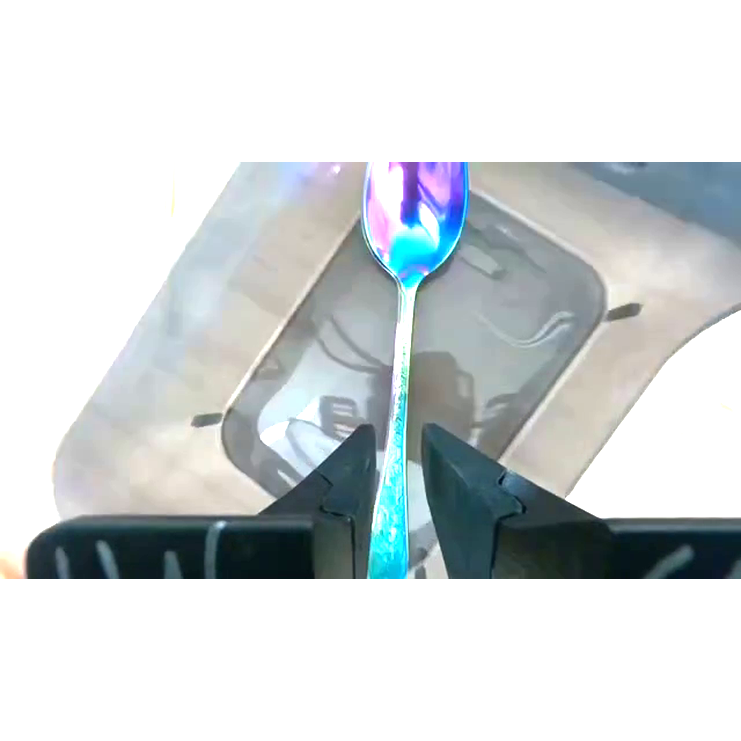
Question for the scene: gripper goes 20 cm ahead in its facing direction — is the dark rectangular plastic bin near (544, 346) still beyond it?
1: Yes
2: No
2
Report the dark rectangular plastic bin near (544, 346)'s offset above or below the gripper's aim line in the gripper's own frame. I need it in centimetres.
Up: 0.7 cm.
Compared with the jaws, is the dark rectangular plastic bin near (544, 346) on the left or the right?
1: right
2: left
1
